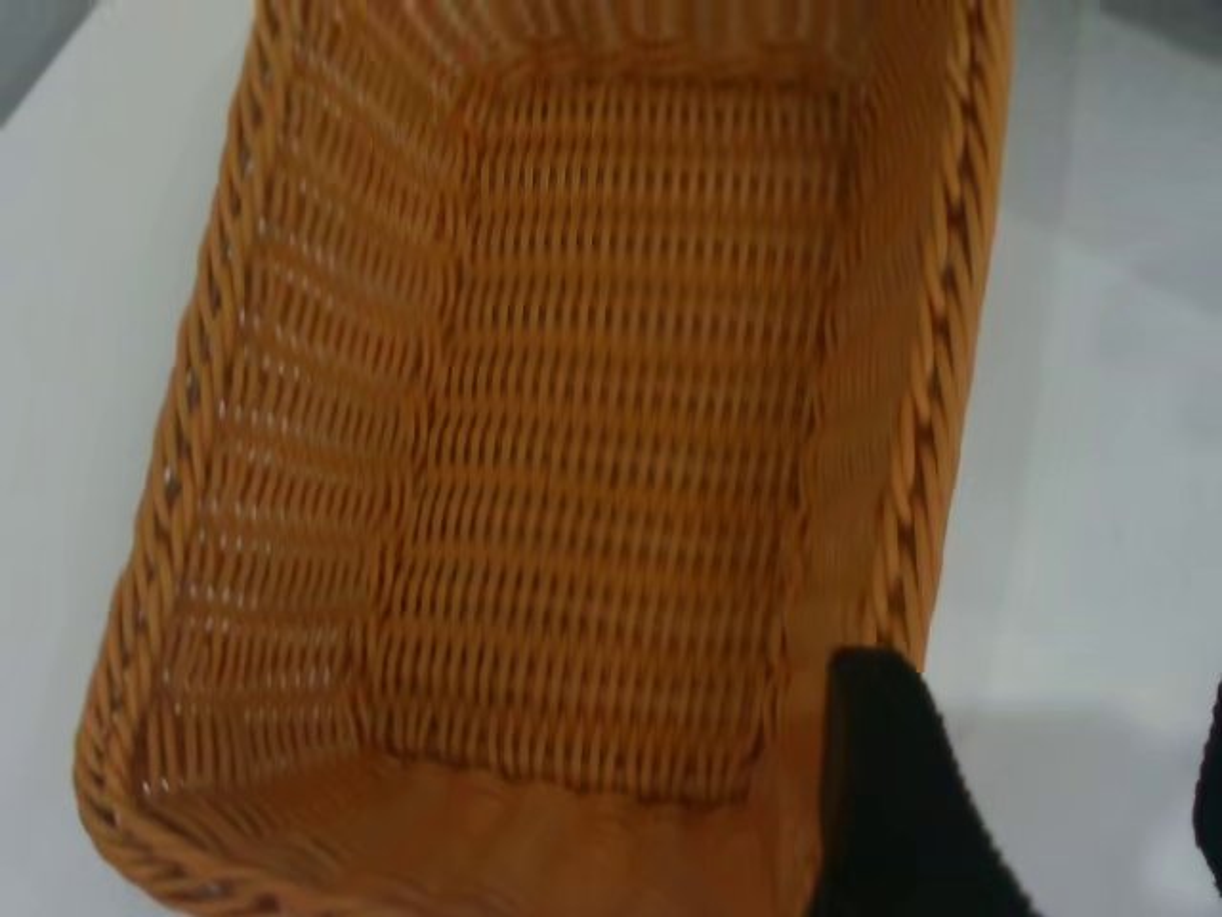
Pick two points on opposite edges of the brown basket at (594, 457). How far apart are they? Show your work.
Actual size ≈ 19.5 cm
Edges: (153, 458), (959, 458)
Size in pixels = 959 - 153 = 806 px
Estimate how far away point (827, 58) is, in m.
0.371
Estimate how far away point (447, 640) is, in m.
0.372
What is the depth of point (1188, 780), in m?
0.348
